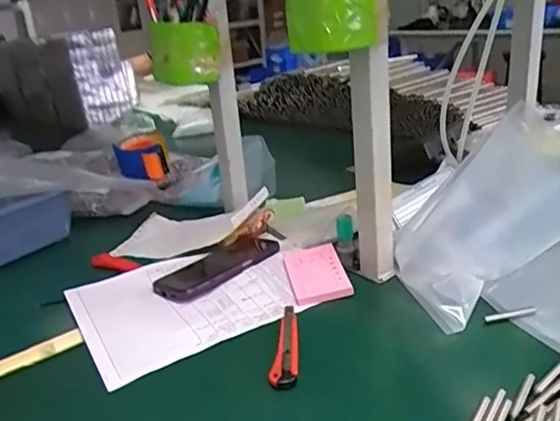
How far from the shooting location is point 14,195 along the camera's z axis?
0.866 meters

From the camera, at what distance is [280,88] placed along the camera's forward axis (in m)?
1.613

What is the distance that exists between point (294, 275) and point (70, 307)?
11.26 inches

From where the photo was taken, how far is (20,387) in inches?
21.48

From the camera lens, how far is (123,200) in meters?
1.006

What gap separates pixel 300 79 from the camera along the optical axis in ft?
5.084

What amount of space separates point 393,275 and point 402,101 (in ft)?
2.575

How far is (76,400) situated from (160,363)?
0.085 m

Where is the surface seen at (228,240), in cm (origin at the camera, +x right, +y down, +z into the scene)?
(-7.3, 4.2, 76.9)

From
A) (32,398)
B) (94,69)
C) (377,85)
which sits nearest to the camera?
(32,398)

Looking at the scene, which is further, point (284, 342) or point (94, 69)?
point (94, 69)

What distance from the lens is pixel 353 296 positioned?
64.5 centimetres

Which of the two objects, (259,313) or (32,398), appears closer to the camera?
(32,398)

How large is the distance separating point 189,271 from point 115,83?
144.7 centimetres

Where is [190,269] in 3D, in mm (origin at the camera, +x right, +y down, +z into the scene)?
(-121, 79, 733)

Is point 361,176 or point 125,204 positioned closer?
point 361,176

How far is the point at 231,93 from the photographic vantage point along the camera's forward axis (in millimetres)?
836

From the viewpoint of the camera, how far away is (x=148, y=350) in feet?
1.876

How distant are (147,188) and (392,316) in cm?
55.4

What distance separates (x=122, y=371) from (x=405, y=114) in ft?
3.462

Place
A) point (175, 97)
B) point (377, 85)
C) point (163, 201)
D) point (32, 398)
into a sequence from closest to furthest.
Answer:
point (32, 398) < point (377, 85) < point (163, 201) < point (175, 97)

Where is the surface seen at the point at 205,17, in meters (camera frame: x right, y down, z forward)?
(-0.103, -0.268, 0.753)

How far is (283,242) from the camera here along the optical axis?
77.8 centimetres
